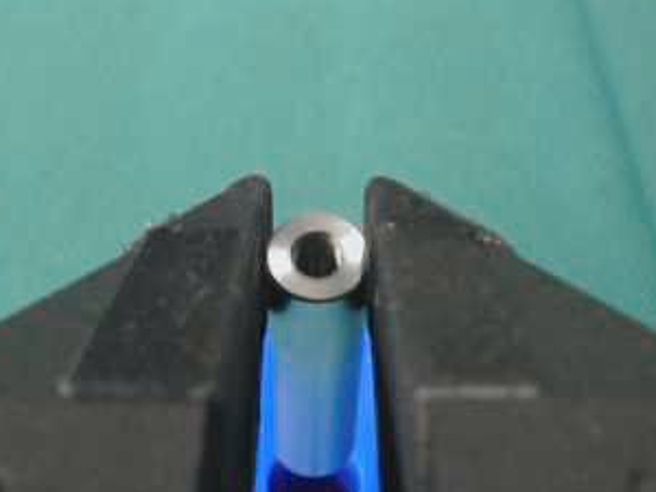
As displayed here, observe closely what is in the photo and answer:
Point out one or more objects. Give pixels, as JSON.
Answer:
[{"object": "silvery shaft", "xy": [315, 350]}]

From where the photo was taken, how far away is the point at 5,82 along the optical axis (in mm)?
305

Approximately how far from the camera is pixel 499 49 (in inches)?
12.32

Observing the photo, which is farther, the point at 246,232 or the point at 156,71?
the point at 156,71

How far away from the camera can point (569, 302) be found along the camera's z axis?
115mm

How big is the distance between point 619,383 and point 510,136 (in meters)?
0.20

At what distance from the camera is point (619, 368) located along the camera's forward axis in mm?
102

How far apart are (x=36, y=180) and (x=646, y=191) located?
126mm

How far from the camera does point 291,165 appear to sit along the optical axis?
0.972 ft

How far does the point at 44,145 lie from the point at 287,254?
16.7 centimetres

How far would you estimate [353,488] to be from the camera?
0.703 feet

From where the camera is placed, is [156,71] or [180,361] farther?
[156,71]

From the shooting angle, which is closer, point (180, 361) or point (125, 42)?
point (180, 361)

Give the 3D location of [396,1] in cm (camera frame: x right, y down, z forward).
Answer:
(1.6, -5.5, 31.9)

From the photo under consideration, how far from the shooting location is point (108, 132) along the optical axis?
0.982 feet

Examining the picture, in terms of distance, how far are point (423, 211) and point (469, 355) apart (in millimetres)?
36

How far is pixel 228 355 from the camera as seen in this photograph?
0.375 ft

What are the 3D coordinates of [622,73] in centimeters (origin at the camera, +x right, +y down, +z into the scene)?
(6.4, -3.8, 31.0)
